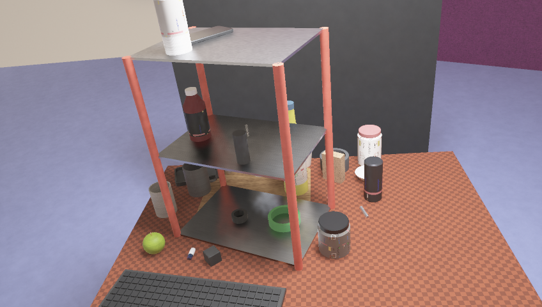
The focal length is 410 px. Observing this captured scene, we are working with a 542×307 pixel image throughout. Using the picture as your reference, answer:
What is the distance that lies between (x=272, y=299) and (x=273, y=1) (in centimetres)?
107.7

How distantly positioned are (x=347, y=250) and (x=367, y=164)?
0.262 m

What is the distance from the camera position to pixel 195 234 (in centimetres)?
118.4

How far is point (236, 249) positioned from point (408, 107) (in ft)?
3.265

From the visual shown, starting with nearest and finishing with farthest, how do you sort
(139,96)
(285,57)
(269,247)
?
(285,57) → (139,96) → (269,247)

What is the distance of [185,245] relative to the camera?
1157mm

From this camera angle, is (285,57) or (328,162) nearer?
(285,57)

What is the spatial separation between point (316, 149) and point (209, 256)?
2.978ft

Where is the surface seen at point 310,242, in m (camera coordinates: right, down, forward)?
(0.105, 0.237, 1.105)

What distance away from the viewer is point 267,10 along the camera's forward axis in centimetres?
155.8

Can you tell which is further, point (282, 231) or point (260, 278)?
point (282, 231)

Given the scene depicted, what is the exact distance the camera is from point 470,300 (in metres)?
0.902

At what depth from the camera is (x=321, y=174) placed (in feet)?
4.562

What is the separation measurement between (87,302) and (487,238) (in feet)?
5.908

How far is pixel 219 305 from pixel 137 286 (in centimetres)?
22.8

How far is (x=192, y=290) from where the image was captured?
992 mm

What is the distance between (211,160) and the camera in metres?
1.013

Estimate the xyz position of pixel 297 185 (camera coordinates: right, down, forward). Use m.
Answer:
(0.082, 0.100, 1.282)

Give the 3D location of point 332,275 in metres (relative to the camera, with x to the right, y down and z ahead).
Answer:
(0.150, 0.296, 1.007)

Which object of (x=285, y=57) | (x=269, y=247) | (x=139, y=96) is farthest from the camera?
(x=269, y=247)

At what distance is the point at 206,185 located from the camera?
1348 mm

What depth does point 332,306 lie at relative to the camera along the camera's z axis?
36.59 inches

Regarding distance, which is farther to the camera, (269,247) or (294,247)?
(269,247)
